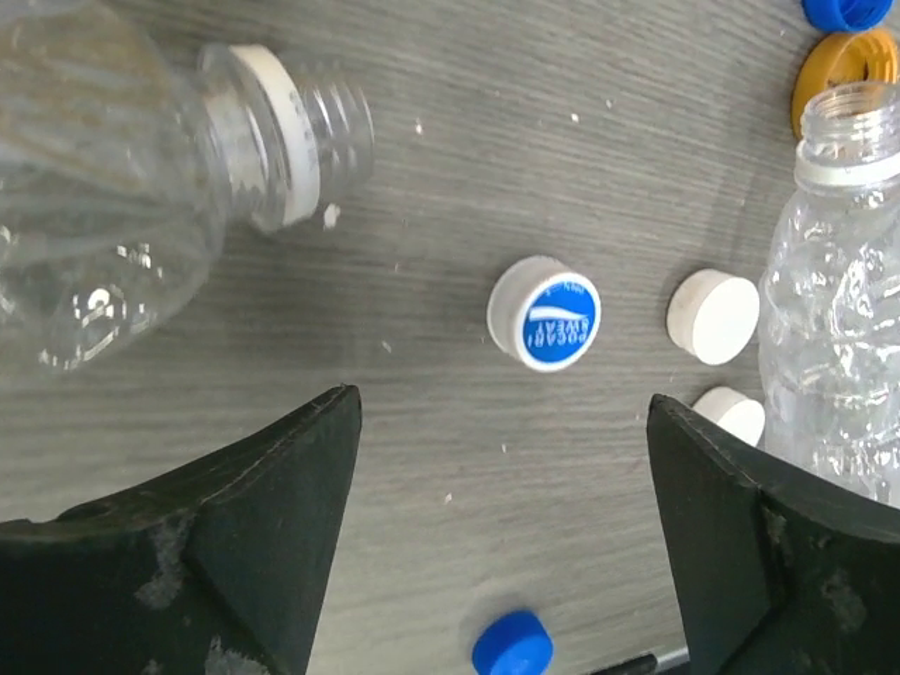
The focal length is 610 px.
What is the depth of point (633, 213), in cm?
18.7
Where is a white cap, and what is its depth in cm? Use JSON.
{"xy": [713, 301], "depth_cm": 20.0}
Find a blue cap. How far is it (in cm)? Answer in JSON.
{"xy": [515, 647], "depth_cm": 22.3}
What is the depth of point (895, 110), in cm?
17.0
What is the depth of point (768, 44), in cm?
18.9
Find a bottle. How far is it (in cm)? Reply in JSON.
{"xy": [858, 288], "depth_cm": 18.5}
